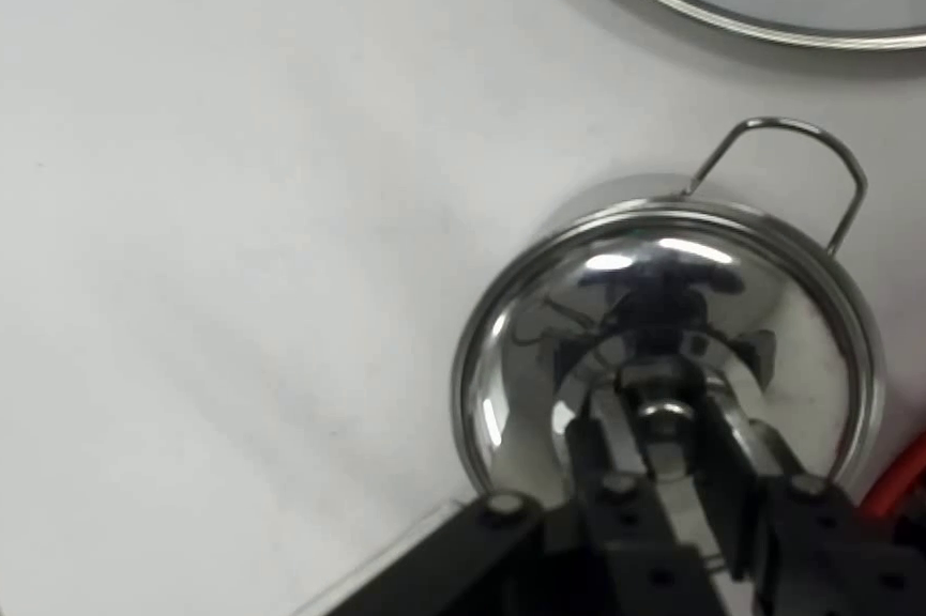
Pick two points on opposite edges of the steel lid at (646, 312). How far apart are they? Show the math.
Physical span ~ 9.3 cm
Edge pixels: (468, 324), (861, 298)
Span in pixels = sqrt((861 - 468)**2 + (324 - 298)**2) = 394 px
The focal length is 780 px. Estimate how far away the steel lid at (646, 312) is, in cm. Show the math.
Distance from the camera = focal length * physical span / span in pixels = 780 * 9.3 / 394 = 18.4 cm
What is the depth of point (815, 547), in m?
0.112
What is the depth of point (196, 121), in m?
0.242
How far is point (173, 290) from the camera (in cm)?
26.3
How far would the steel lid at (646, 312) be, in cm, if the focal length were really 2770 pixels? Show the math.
Distance from the camera = focal length * physical span / span in pixels = 2770 * 9.3 / 394 = 65.4 cm
